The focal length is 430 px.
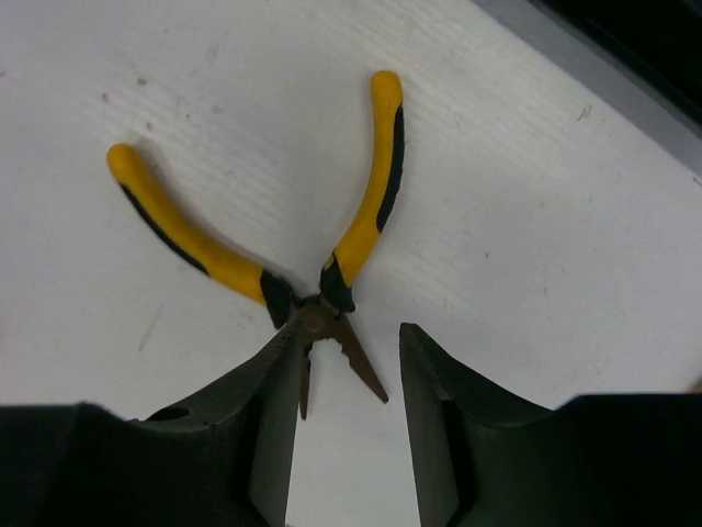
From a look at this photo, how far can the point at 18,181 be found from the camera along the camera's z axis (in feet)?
0.558

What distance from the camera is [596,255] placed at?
0.192m

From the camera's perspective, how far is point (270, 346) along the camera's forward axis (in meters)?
0.116

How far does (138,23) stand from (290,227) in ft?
0.297

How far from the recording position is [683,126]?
17.2cm

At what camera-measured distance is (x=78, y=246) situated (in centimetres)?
18.2

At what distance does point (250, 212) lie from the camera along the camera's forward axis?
179 mm

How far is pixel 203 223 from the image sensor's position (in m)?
0.180

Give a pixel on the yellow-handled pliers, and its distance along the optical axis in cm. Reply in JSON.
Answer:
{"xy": [328, 292], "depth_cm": 18.2}

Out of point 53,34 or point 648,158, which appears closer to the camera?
point 53,34

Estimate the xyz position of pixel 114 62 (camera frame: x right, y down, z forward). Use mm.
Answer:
(-88, -74, 155)

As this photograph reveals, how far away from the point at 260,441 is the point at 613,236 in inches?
6.96

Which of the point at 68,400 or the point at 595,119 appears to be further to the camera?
the point at 68,400

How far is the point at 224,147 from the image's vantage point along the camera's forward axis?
0.552 feet

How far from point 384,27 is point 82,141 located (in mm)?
122

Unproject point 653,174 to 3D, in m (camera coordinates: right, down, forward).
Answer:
(0.124, -0.039, 0.178)

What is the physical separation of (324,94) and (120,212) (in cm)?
9.6

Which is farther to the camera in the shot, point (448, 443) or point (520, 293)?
point (520, 293)
